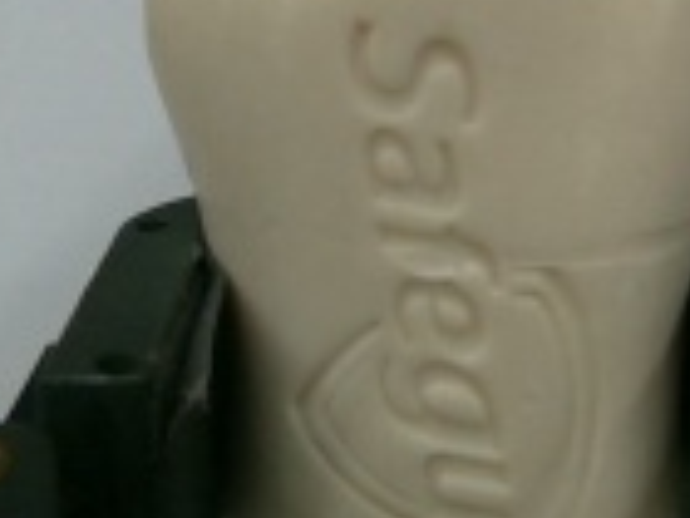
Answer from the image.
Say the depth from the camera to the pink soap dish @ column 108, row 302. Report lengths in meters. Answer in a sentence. The camera can't see the pink soap dish from here.
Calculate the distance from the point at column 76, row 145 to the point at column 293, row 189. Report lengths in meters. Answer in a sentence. The vector from the point at column 76, row 145 to the point at column 293, row 189 has a length of 0.195 meters.
